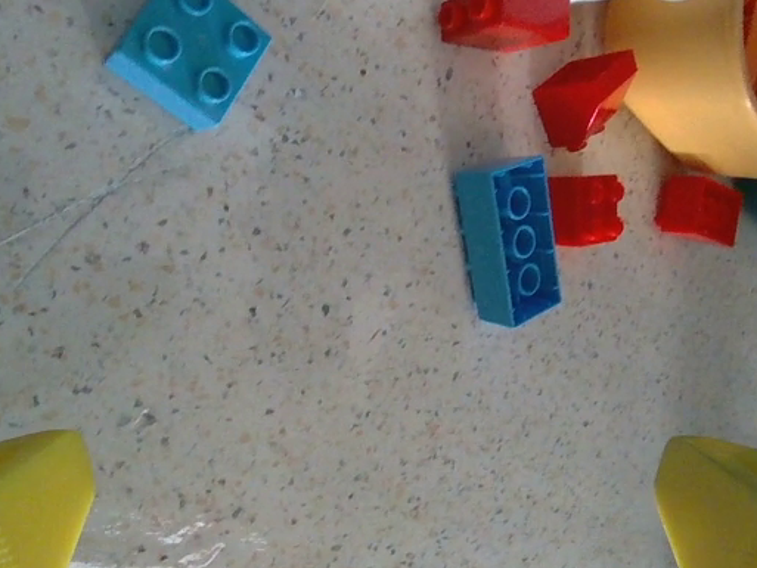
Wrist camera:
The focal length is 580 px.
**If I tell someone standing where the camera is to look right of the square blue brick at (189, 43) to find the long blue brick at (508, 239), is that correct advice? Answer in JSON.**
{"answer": "yes"}

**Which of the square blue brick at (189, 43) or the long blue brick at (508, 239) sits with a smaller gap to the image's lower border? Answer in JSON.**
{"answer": "the long blue brick"}

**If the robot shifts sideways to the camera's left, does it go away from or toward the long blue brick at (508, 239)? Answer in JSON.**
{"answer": "away from"}

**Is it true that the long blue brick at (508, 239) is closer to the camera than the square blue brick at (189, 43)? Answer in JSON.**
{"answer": "no"}

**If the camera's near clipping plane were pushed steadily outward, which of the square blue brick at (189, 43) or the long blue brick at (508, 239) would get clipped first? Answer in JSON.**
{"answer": "the square blue brick"}

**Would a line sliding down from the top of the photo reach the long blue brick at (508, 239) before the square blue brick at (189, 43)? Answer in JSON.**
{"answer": "no"}

